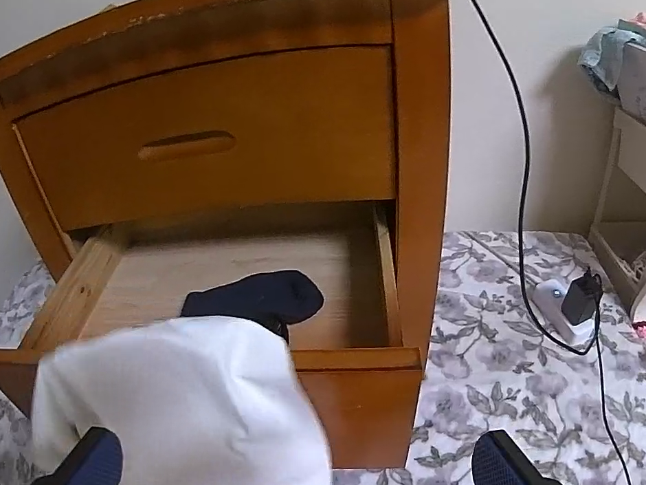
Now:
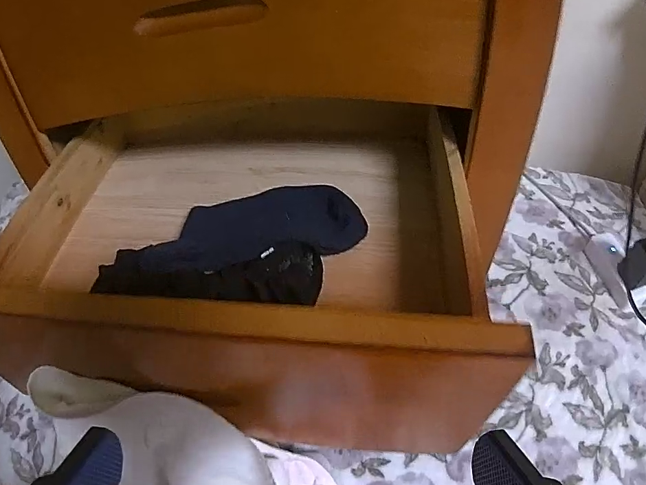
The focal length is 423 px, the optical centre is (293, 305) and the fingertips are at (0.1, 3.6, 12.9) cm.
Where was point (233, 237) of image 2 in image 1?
[220, 314]
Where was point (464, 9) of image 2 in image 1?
[377, 125]
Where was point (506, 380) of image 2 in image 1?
[407, 389]
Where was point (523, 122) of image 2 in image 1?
[433, 204]
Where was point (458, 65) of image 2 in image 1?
[377, 167]
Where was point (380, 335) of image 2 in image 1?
[312, 362]
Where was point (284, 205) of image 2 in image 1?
[258, 288]
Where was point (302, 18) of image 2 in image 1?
[260, 146]
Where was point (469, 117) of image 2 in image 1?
[394, 205]
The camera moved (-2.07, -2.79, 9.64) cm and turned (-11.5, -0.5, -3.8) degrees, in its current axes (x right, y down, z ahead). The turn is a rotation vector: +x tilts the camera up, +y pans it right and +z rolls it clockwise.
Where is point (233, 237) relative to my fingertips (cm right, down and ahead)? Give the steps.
In image 1: (220, 314)
Lens distortion: small
Without the rotation = (220, 314) rotated by (11.5, 0.5, 3.8) degrees = (225, 224)
Parallax in y = 224 - 237 = -13 px
Pixels from centre = 224 - 305 = -81 px
Depth = (focal length × move down - pixels from centre × move ahead) / parallax = (423 × (-2.79) - (-81) × 9.64) / (-13) = (-1180.17 - (-780.84)) / (-13) = -399.33 / (-13) = 30.7 cm
Right of the camera = (x - centre x) × depth / focal length = (233 - 293) × 30.7 / 423 = -4.4 cm
Down from the camera = (y - centre y) × depth / focal length = (237 - 305) × 30.7 / 423 = -4.9 cm
Offset = (right, down, depth) - fingertips = (-4.4, -4.9, 30.7) - (0.1, 3.6, 12.9) = (-4.5, -8.5, 17.8) cm
Between the fingers? no
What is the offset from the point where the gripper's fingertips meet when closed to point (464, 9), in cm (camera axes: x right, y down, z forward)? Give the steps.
In image 1: (377, 125)
Lens distortion: too large to triangulate
Depth ≈ 20.0 cm
Right of the camera ≈ 10.7 cm
Down from the camera ≈ -18.5 cm
Offset = (right, down, depth) - fingertips = (10.7, -18.5, 20.0) - (0.1, 3.6, 12.9) = (10.6, -22.1, 7.1) cm
Between the fingers? no
